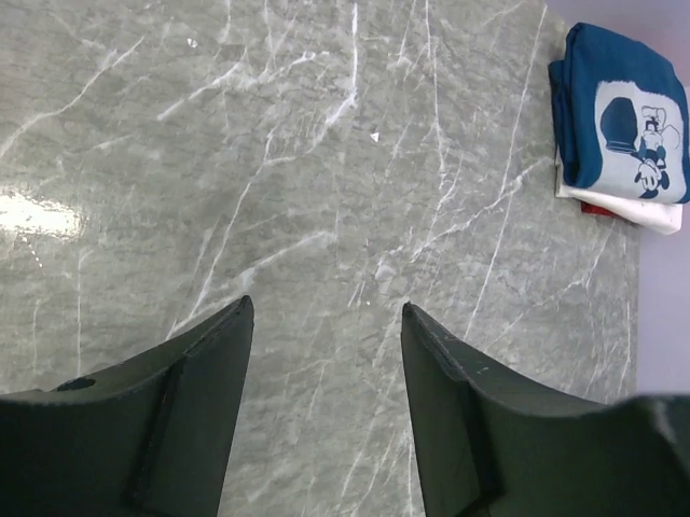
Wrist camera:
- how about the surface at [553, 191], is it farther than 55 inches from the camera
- No
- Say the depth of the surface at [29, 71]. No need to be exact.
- Estimated at 25 centimetres.
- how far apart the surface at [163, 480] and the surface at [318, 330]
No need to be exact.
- About 28 centimetres, straight-line.
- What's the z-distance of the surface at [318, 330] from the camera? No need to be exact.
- Depth: 36 centimetres.
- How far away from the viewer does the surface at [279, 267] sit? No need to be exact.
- Depth: 34 centimetres.
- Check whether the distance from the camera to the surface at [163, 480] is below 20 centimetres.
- Yes
